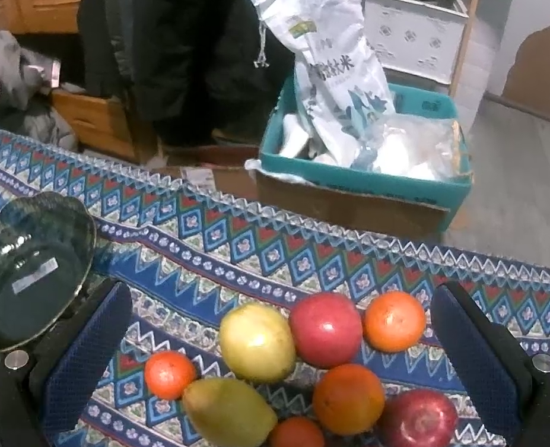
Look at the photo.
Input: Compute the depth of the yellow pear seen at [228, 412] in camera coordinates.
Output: 26.9cm
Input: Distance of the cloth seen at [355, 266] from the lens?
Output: 40.4cm
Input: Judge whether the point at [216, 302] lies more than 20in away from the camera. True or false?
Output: false
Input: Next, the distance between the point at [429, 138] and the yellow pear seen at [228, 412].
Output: 49.0cm
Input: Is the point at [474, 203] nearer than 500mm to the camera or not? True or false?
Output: false
